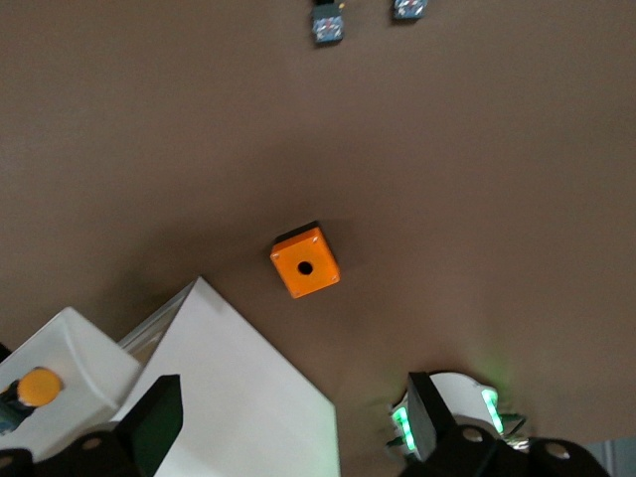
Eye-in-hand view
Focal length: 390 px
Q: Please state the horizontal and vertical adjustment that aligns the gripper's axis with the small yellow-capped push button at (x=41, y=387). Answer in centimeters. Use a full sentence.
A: Aligning the claw with the small yellow-capped push button at (x=41, y=387) in the tool frame takes 28.2 centimeters to the left and 12.2 centimeters down.
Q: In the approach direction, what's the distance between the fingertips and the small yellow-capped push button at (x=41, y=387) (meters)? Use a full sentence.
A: Along the gripper's pointing direction, the small yellow-capped push button at (x=41, y=387) lies ahead of the fingertips by 0.228 meters.
